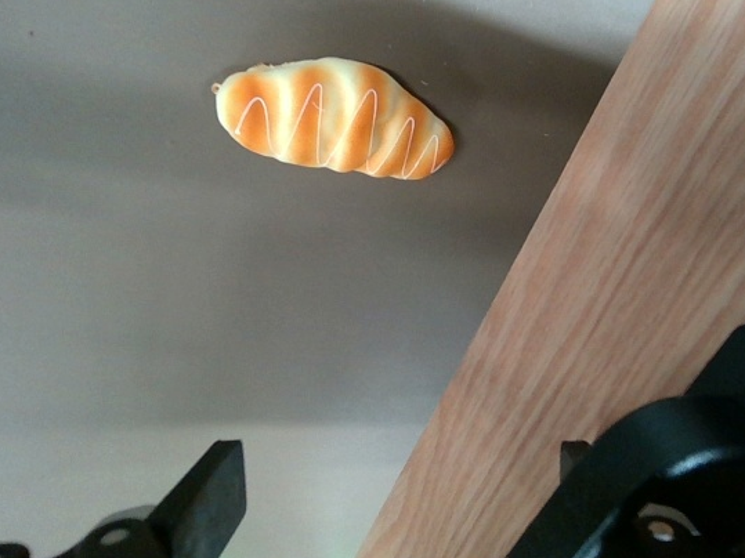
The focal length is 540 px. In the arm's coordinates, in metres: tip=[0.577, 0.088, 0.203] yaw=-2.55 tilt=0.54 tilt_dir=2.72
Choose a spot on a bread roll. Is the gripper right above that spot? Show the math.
Bread roll: at (333, 113)
Going straight down, the gripper lands at: (316, 168)
Offset right in the picture: about 0.013 m
Offset up in the picture: about 0.032 m
Picture right, in the arm's axes = (cos(yaw), sin(yaw)) = (cos(-2.55), sin(-2.55)) = (-0.830, -0.558)
Picture up, in the arm's axes = (-sin(yaw), cos(yaw)) = (0.558, -0.830)
Move = offset right * picture right + offset up * picture up = 0.013 * (-0.830, -0.558) + 0.032 * (0.558, -0.830) = (0.007, -0.034) m
Target = tip + move = (0.577, 0.088) + (0.007, -0.034) = (0.584, 0.054) m
Distance to move = sqrt(0.007^2 + (-0.034)^2) = 0.035 m
Lined up (within 0.02 m)? 0.035 >= 0.02, so no
